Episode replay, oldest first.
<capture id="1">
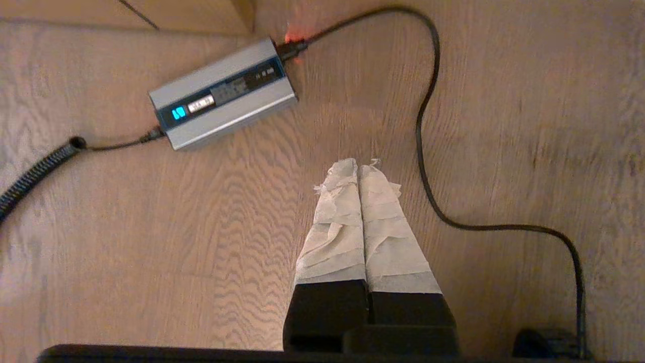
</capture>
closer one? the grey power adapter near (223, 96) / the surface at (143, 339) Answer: Should be the grey power adapter near (223, 96).
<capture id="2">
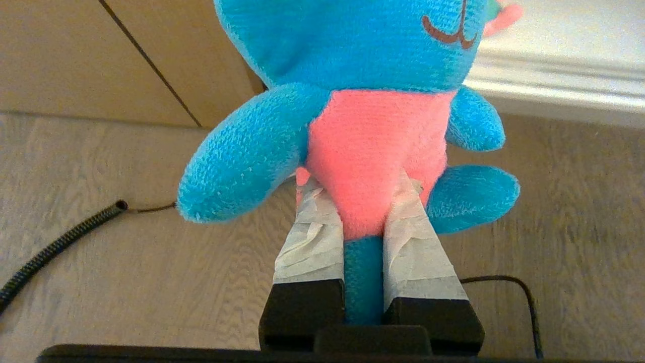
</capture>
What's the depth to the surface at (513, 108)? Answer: Around 29.0 in.
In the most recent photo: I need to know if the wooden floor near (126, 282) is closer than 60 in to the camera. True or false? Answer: True
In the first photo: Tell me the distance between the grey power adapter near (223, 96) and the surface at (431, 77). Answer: Roughly 13.3 in in a straight line.
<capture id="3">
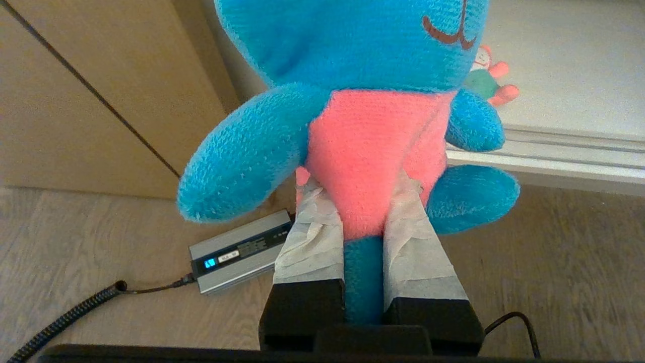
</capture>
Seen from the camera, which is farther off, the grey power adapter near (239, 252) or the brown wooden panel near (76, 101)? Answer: The grey power adapter, it's more distant.
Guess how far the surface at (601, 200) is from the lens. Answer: It's about 28.7 in away.
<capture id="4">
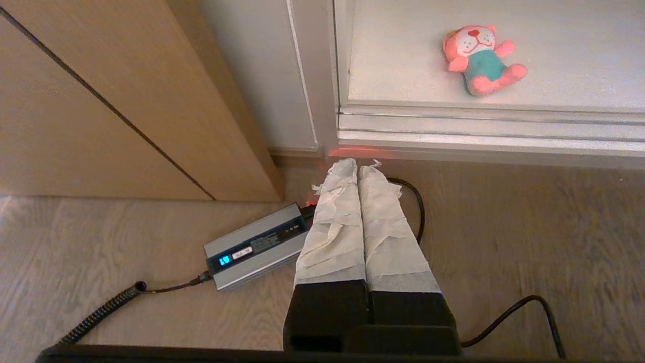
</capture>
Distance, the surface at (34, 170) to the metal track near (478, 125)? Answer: 35.6 in or so.
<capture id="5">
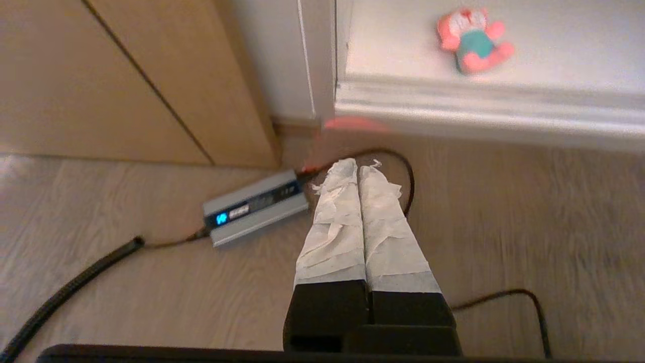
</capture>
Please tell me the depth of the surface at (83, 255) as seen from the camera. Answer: The depth is 28.3 in.
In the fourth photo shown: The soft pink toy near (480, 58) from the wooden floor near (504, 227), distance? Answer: I get 14.0 in.
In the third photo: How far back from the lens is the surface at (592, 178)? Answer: It's about 27.5 in away.
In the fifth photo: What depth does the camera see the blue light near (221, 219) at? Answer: Approximately 26.7 in.
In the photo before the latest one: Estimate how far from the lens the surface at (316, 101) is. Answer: About 23.1 in.
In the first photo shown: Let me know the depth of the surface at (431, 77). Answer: Approximately 21.4 in.
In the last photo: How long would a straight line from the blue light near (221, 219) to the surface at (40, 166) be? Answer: roughly 20.6 in
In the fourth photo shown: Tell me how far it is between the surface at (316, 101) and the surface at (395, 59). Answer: 11.9 in or so.
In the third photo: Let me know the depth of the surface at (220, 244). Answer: 25.9 in.
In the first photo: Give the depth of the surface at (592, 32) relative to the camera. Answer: Its depth is about 20.9 in.
